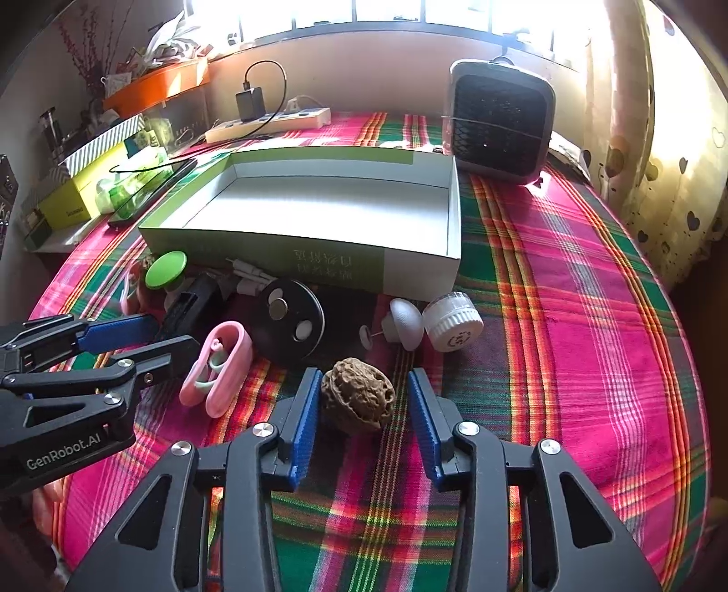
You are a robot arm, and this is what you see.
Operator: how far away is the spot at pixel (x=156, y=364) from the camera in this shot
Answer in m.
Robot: 0.10 m
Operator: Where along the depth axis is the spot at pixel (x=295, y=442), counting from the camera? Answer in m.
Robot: 0.07 m
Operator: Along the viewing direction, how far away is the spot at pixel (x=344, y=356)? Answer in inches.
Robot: 5 in
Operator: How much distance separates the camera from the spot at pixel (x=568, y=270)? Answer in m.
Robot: 0.17 m
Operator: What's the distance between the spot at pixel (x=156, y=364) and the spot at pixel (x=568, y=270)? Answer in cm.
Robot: 27 cm
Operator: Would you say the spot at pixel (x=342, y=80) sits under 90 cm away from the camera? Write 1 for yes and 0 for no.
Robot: 1
